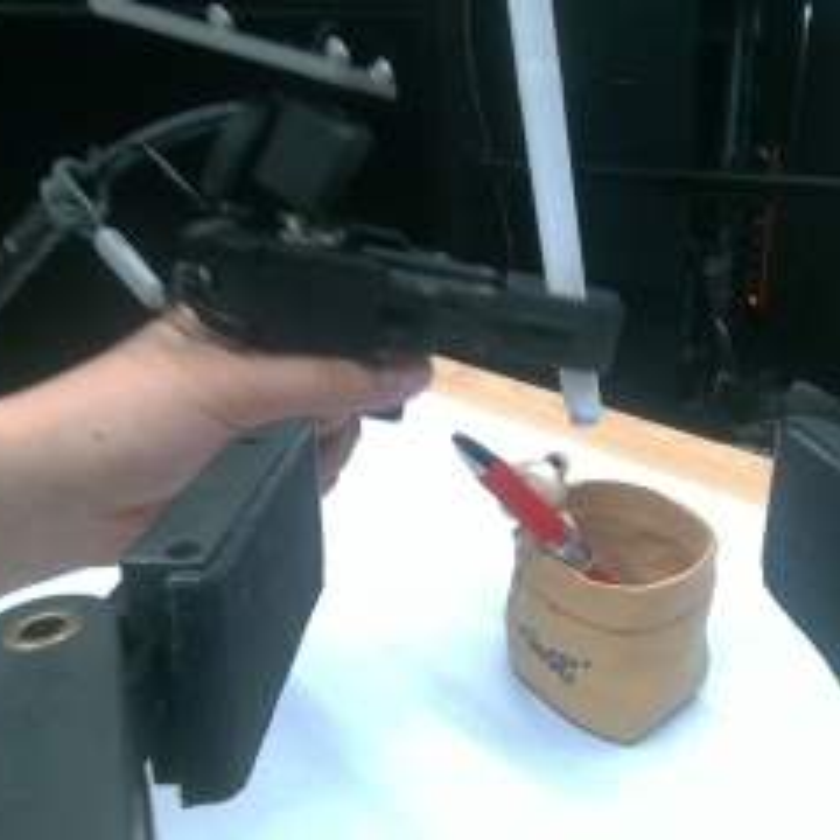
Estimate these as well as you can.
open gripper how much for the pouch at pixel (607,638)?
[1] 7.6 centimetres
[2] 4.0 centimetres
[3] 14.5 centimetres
[1]
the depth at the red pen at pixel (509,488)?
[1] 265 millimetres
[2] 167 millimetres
[1]
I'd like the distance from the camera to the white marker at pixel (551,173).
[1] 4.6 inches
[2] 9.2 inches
[2]
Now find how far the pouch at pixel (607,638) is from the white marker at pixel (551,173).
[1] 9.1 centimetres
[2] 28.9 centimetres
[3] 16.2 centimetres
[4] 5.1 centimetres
[3]
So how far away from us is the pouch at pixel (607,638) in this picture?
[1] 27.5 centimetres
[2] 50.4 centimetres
[1]
